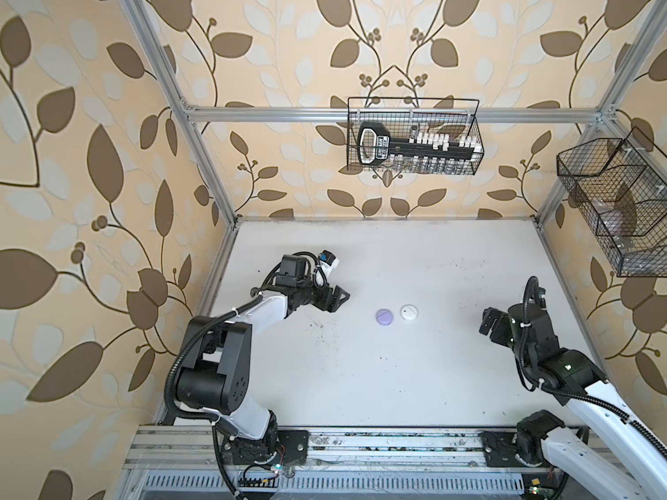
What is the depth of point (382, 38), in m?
0.80
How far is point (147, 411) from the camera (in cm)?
82.2
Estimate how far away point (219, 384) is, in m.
0.46
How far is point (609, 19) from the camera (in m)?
0.77
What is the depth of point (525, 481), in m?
0.71
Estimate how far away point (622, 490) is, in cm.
50.6
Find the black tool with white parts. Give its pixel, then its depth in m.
(376, 144), 0.847 m
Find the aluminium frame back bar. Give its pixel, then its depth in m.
(191, 114), 0.932 m
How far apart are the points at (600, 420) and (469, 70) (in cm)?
82.1
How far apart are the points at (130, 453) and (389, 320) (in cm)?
70.0
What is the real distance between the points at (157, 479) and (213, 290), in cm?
51.2
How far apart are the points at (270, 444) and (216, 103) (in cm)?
89.3
